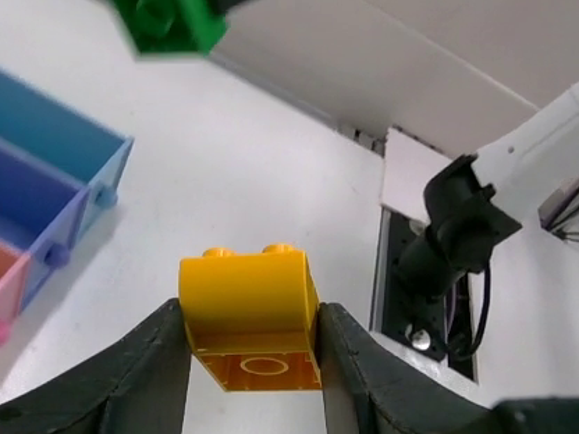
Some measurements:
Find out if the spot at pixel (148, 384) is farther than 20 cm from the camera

Nope.

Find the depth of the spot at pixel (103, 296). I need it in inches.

16.6 in.

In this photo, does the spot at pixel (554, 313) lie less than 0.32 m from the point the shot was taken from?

Nope.

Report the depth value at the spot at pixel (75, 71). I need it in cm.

59.2 cm.

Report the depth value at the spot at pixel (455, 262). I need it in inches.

20.7 in.

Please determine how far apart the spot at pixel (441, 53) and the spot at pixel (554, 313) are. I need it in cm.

37.3 cm.

